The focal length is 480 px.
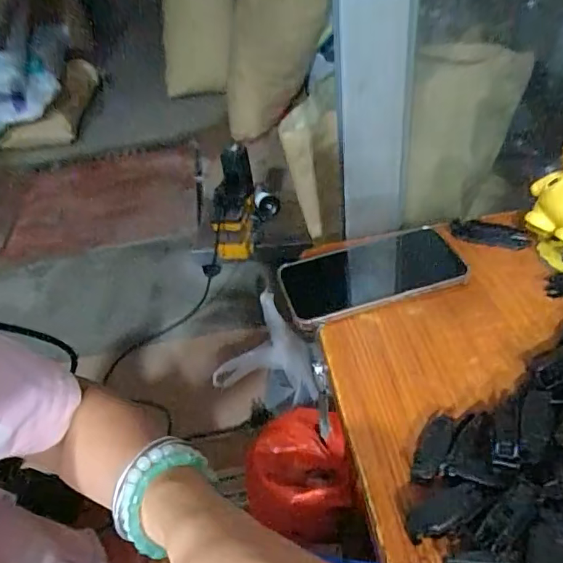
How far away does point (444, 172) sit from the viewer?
2.320ft

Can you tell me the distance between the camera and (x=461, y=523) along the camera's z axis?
0.278 metres

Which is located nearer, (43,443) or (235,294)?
(43,443)

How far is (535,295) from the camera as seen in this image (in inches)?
16.60

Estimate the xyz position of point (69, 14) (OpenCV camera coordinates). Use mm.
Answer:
(-1069, -1349, 2412)

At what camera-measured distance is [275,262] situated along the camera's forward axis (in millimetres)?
1298

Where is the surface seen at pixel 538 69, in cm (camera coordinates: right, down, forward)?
(43.6, -36.1, 81.1)

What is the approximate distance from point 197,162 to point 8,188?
676 mm

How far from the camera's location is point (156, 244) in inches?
59.75

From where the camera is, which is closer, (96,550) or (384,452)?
(384,452)

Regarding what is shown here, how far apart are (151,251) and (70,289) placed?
279mm

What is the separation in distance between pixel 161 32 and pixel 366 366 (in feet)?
7.968

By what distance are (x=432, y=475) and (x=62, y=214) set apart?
5.563 ft

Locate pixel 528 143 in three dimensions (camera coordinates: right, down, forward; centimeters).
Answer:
(52.8, -29.5, 101.9)

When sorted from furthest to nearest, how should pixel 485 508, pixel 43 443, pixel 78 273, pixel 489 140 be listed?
pixel 78 273, pixel 489 140, pixel 43 443, pixel 485 508

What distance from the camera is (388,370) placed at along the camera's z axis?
38.0 cm

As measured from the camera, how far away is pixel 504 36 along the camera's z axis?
69.5 cm

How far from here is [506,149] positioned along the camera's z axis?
1.052 meters

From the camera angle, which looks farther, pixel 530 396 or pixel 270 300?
pixel 270 300

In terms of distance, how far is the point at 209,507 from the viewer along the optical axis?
22.8 centimetres

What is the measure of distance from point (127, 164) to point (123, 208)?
0.771 ft

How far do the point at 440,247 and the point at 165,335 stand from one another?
97.2cm

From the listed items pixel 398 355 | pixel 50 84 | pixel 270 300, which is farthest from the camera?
pixel 50 84
